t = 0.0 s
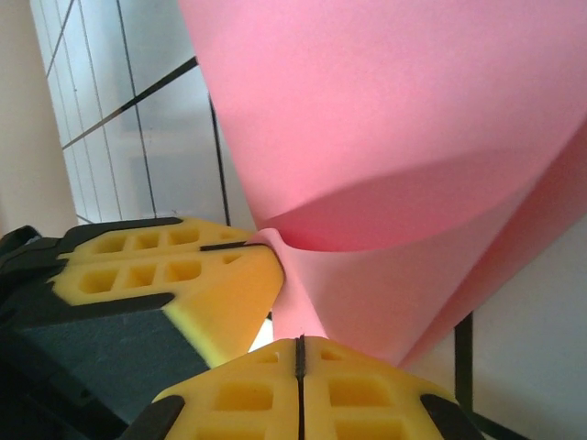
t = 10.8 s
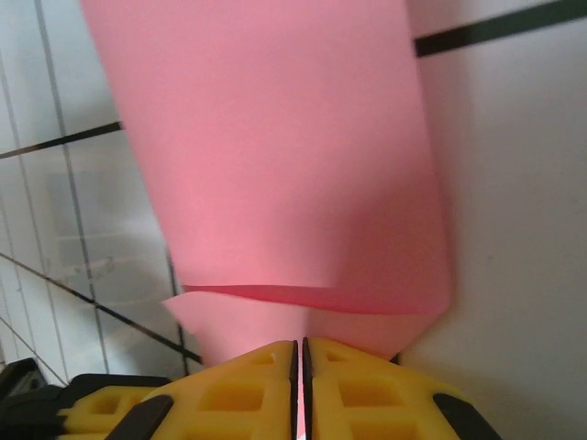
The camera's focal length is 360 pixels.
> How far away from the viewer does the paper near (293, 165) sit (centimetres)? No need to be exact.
Around 9 cm.
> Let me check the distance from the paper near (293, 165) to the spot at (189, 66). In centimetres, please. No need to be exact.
approx 5 cm
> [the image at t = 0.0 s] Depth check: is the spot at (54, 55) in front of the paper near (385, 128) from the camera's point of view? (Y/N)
N
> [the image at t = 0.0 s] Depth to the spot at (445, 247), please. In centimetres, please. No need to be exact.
I'd estimate 7 cm.
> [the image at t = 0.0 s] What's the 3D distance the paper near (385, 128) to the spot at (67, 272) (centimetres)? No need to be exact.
Around 10 cm, point to point.
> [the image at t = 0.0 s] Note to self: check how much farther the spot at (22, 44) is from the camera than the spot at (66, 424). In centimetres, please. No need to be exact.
Looks like 42 cm.
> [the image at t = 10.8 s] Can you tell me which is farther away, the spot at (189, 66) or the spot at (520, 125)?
The more distant is the spot at (189, 66).
